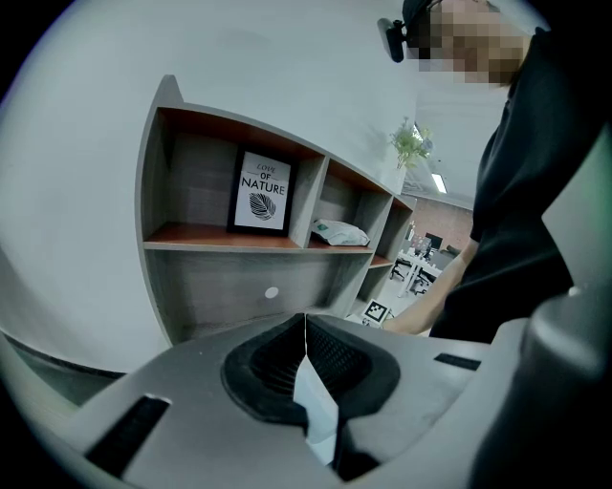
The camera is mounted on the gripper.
measured depth of point 203,277: 35.0 centimetres
depth to point 338,314: 62.5 centimetres
point 428,215 depth: 376.8 centimetres
depth reading for point 258,326: 8.6 centimetres
point 302,243 distance from viewpoint: 33.3 centimetres
